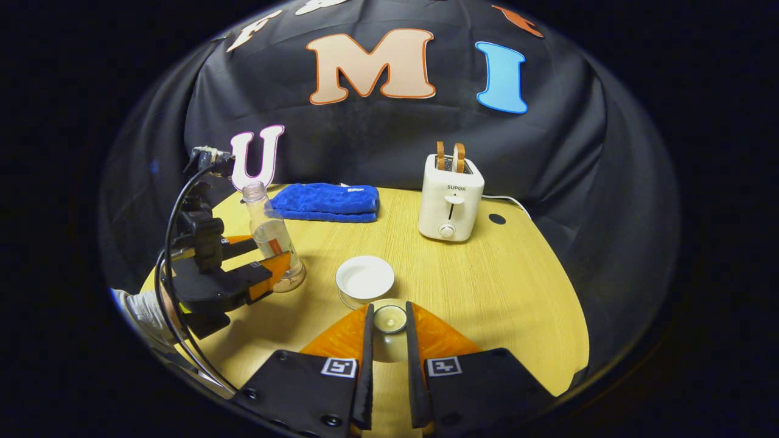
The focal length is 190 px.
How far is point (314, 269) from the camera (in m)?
0.360
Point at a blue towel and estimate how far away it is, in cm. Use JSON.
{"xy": [320, 201], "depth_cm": 54.6}
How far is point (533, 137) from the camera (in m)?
0.423
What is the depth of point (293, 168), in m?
0.662
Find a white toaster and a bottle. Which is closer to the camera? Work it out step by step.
White toaster: at (453, 189), depth ≈ 35.7 cm
Bottle: at (266, 221), depth ≈ 25.3 cm
Comparison: 25.3 < 35.7
Closer to the camera: bottle
